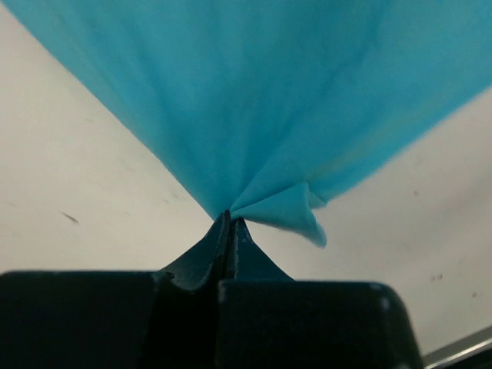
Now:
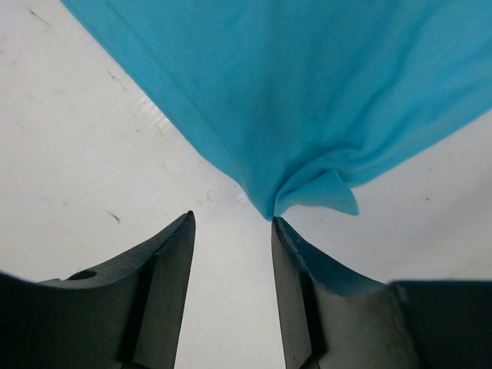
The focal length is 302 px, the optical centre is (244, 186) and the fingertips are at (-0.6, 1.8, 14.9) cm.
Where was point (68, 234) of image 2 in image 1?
[18, 236]
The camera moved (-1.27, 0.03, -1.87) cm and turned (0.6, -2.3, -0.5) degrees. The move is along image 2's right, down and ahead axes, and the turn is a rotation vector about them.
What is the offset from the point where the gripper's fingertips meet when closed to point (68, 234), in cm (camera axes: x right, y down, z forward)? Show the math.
Same point in image 1: (18, 236)
Lens distortion: small
With the camera's turn undone = (18, 236) rotated by (-0.6, 2.3, 0.5) degrees = (36, 236)
Parallax in x = 36 - 68 = -32 px
Pixels from centre = 36 - 244 = -208 px
Depth = (focal length × move right - pixels from centre × move ahead) / parallax = (302 × (-1.27) - (-208) × (-1.87)) / (-32) = (-383.54 - 388.96) / (-32) = -772.5 / (-32) = 24.1 cm
Right of the camera ≈ -14.2 cm
Down from the camera ≈ 3.9 cm
Offset = (right, down, depth) - fingertips = (-14.2, 3.9, 24.1) - (-0.6, 1.8, 14.9) = (-13.6, 2.1, 9.2) cm
Between the fingers? no
